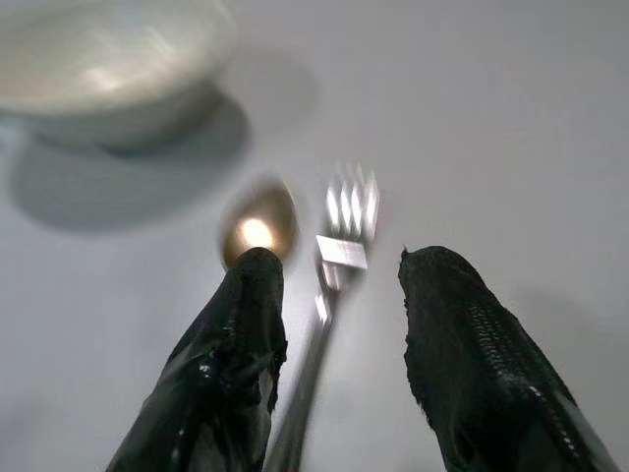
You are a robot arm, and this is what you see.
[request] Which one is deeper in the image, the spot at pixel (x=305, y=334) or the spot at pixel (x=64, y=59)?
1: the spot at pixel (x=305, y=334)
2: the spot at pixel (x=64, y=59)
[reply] 2
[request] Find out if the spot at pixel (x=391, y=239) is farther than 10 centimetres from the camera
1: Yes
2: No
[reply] 1
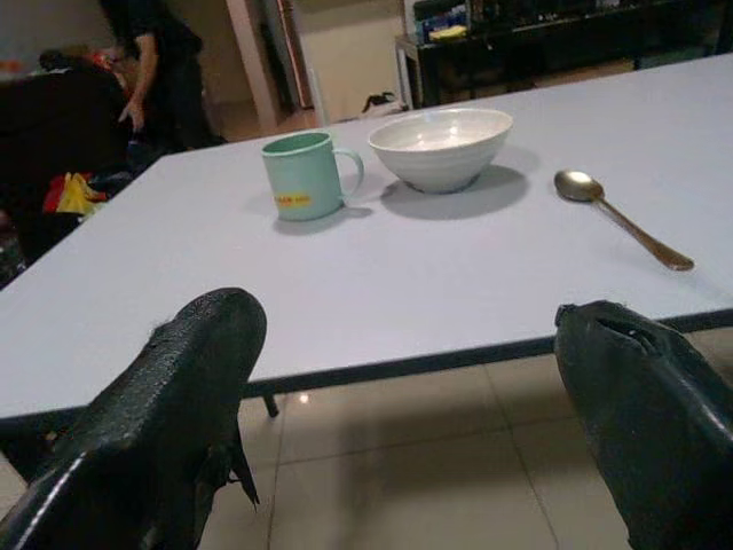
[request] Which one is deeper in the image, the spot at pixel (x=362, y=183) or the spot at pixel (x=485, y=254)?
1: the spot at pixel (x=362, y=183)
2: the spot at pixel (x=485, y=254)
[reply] 1
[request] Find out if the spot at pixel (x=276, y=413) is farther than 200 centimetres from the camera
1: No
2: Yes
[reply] 1
